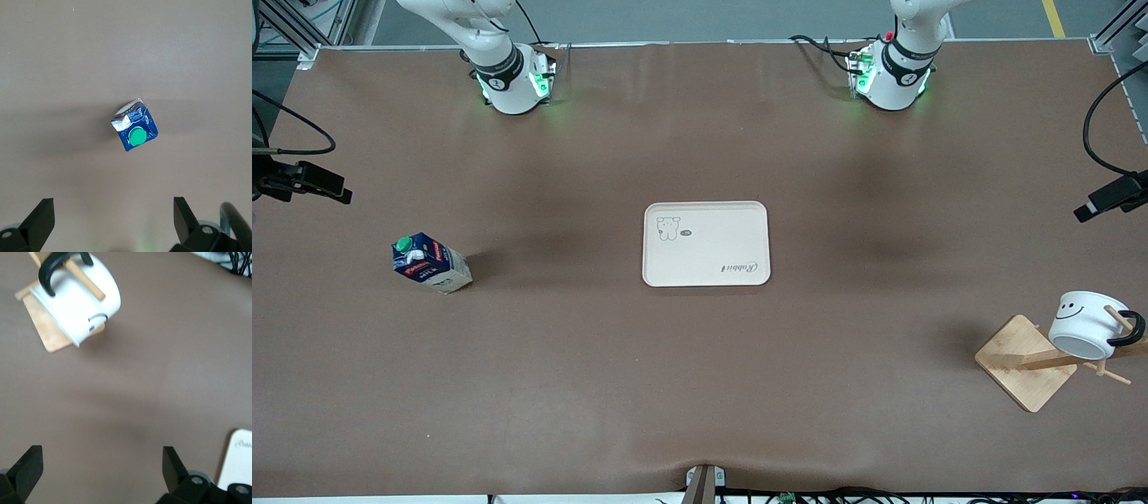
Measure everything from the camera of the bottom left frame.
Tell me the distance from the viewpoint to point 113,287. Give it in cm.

25.3 centimeters

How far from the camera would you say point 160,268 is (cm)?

56.2 centimeters

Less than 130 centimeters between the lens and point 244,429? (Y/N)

Y

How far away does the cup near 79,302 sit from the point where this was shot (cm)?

24.0 centimeters

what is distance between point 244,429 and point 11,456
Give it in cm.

68.7 centimeters

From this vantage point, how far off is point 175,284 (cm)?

57.5 centimeters

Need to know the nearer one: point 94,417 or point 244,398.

point 94,417

